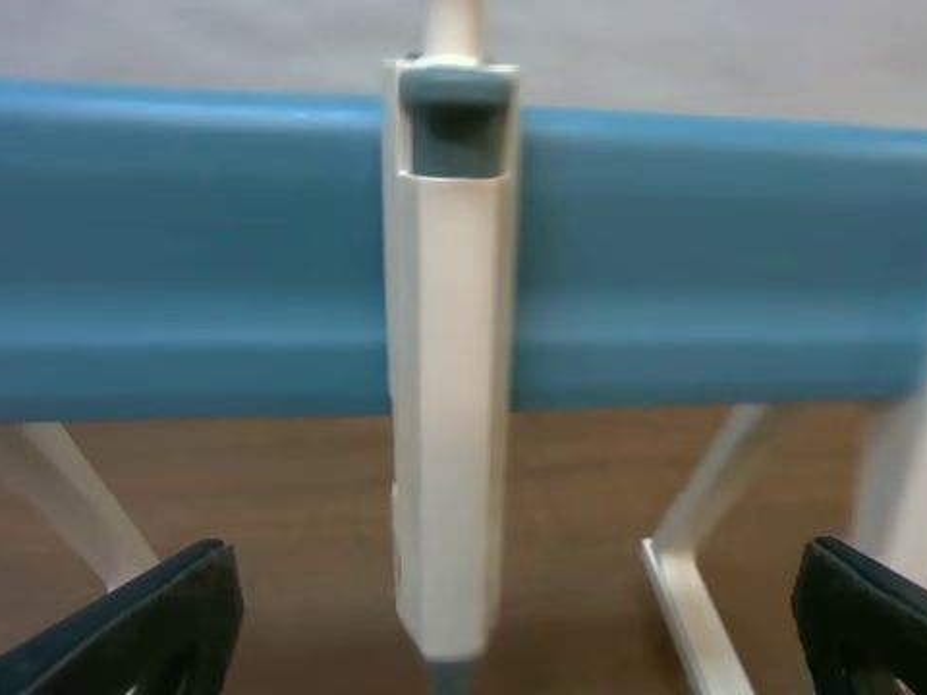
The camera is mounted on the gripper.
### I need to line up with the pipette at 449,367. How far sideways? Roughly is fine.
Left by 15 mm

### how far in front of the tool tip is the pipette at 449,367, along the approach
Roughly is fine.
Approx. 41 mm

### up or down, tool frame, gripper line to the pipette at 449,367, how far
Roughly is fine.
Up by 9 mm

